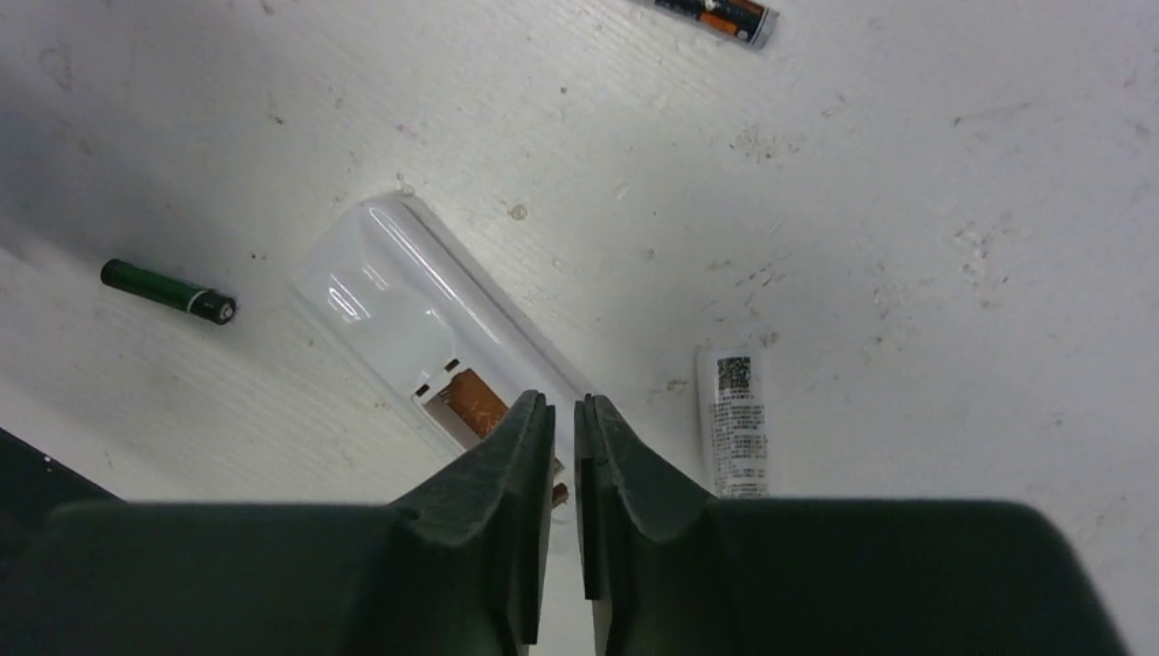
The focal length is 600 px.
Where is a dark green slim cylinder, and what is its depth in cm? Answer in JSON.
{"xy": [186, 297], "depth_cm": 20.0}
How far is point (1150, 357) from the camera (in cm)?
18.4
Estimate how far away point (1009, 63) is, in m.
0.16
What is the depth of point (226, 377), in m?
0.22
